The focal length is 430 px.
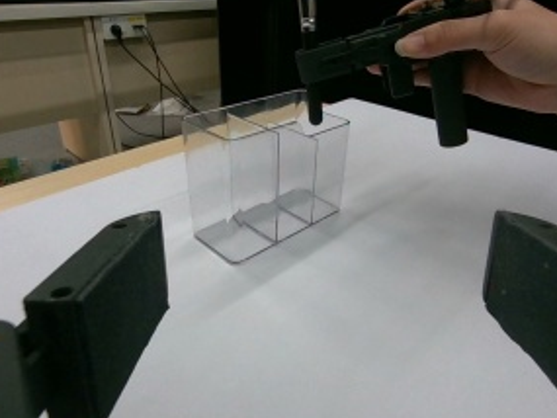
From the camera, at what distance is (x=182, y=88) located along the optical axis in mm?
1887

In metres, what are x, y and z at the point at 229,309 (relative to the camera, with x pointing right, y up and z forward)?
(-0.032, -0.067, 0.285)

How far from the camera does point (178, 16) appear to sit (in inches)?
68.42

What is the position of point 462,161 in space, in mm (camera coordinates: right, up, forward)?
(221, 58, 501)

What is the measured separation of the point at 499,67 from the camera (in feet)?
0.948

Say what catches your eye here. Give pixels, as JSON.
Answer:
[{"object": "clear box", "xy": [264, 180]}]

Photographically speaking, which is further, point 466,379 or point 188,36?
point 188,36

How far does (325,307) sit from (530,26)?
22.7 cm

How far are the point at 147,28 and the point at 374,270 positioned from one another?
1661 mm

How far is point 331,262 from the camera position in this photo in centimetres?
33.1

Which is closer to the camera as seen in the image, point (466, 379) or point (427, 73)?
point (466, 379)

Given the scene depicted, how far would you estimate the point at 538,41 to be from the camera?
26.4cm

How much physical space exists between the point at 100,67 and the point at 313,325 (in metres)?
1.622

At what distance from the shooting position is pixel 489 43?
0.272m

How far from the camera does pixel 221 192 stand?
0.302m

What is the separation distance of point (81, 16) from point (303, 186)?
4.789 feet

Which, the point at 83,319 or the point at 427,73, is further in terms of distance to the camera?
the point at 427,73

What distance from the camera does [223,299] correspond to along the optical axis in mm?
294
